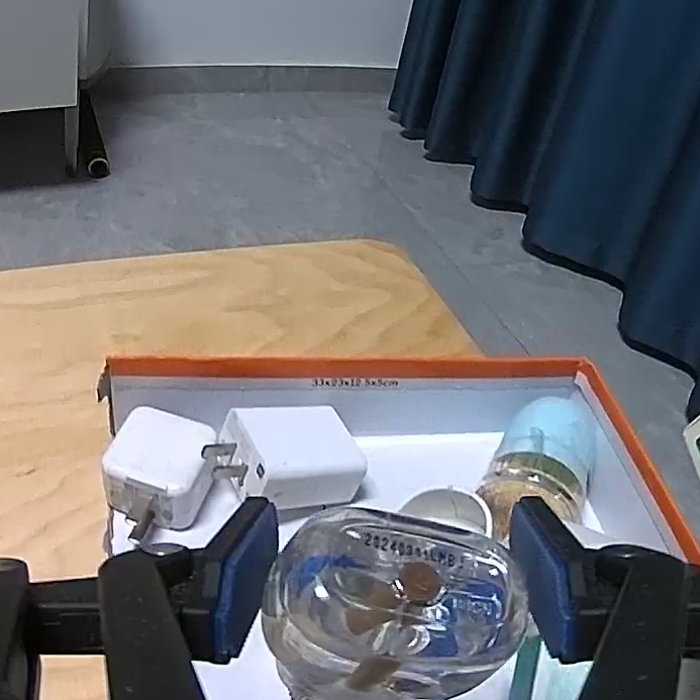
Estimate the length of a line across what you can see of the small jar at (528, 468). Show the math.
Real size ≈ 4.4 cm
Opposite edges: (492, 460), (589, 482)
Apparent size = √((589 − 492)² + (482 − 460)²) = 99 px
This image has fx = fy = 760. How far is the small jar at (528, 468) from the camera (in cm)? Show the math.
Distance from the camera = focal length × real size / apparent size = 760 × 4.4 / 99 = 33.8 cm
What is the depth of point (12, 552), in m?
0.279
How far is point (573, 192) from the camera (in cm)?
129.0
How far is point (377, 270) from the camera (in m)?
0.498
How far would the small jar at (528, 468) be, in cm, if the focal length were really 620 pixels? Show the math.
Distance from the camera = focal length × real size / apparent size = 620 × 4.4 / 99 = 27.6 cm
